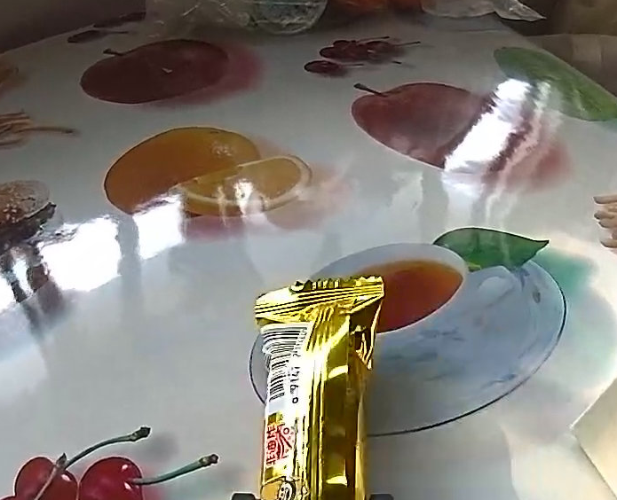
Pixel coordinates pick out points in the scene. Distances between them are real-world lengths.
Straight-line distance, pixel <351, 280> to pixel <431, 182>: 3.3 inches.
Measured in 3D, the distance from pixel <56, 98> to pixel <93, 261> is 5.6 inches.
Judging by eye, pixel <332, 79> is 11.1 inches from the camera.
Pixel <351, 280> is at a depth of 6.0 inches.
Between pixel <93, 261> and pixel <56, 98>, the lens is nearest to pixel <93, 261>.
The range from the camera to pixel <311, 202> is 8.1 inches.
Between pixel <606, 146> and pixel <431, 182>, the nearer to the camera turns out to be pixel <431, 182>.
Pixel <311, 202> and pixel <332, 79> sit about 4.2 inches from each other.
